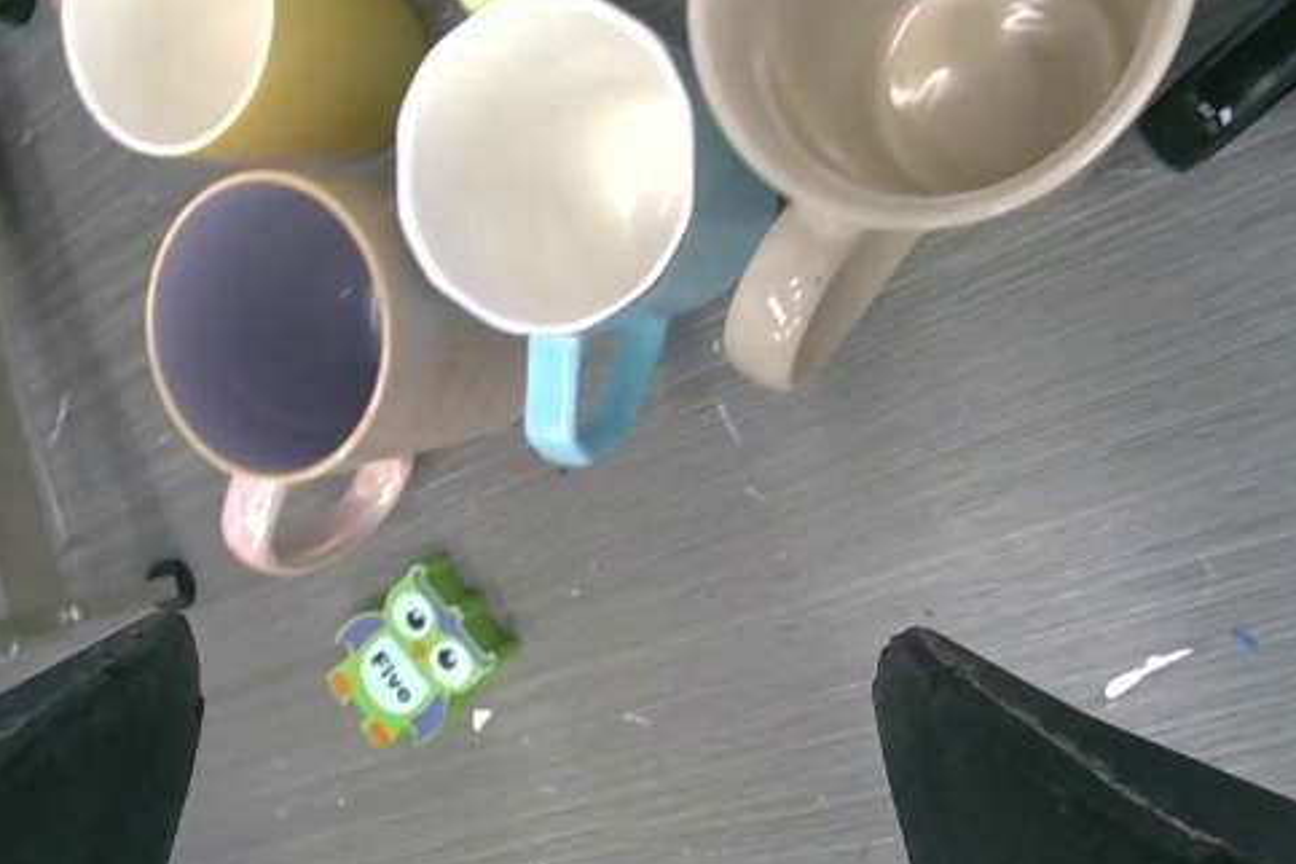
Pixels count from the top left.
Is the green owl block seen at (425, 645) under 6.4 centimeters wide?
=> yes
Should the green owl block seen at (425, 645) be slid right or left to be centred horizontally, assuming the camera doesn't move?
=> right
